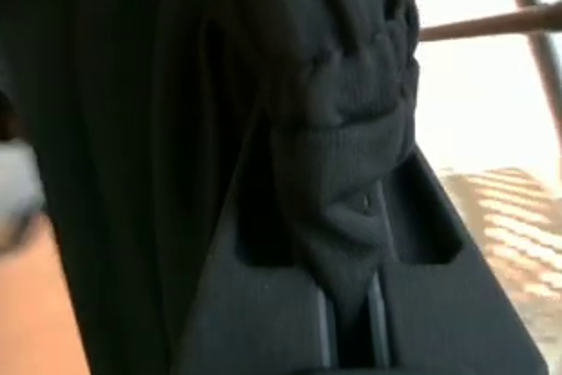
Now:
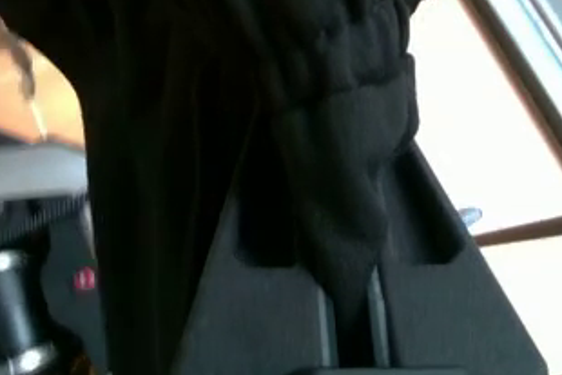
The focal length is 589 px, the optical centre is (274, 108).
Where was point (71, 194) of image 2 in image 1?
out of view
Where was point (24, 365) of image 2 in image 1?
out of view
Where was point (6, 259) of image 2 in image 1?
out of view
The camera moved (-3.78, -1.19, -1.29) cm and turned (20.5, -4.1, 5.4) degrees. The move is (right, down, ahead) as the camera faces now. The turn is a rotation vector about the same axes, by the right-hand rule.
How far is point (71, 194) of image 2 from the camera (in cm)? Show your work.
Match in image 1: out of view, so can't triangulate
Depth ≈ 89.7 cm
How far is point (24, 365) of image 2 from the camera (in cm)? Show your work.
Match in image 1: out of view, so can't triangulate
Depth ≈ 82.8 cm
